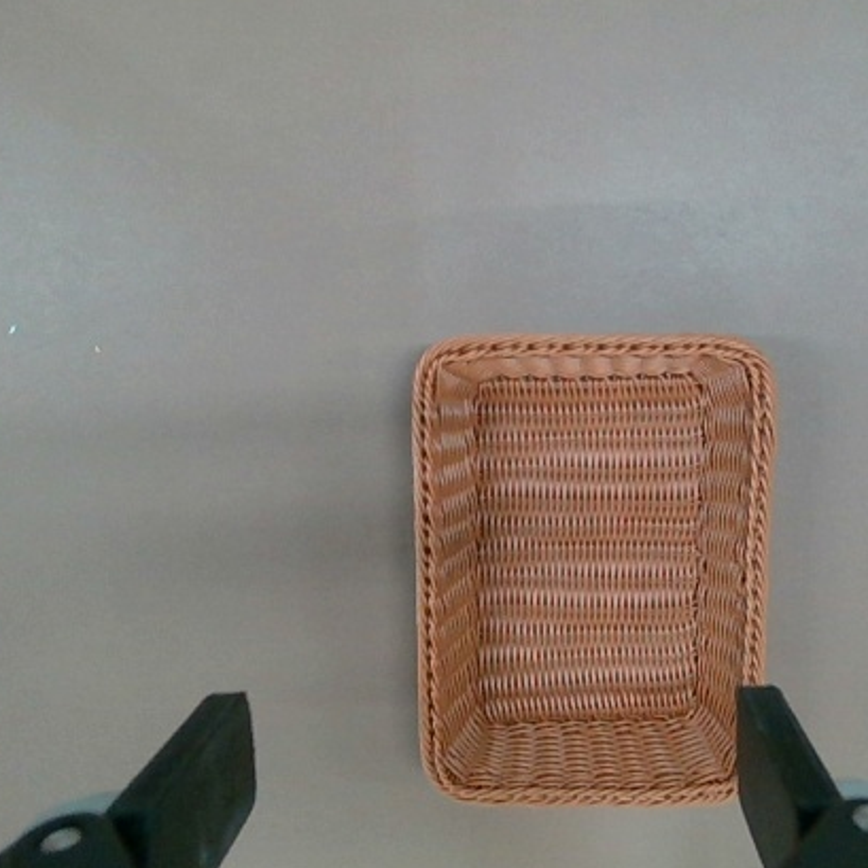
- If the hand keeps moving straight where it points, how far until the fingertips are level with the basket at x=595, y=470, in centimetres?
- 43.8 centimetres.
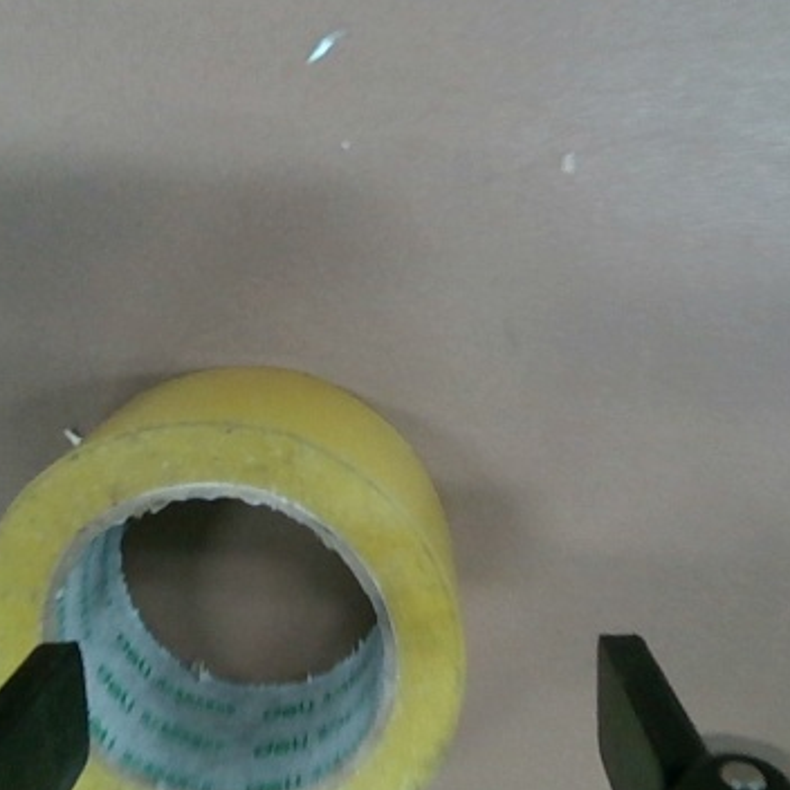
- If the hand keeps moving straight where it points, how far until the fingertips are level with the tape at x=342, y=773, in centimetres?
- 1.7 centimetres.
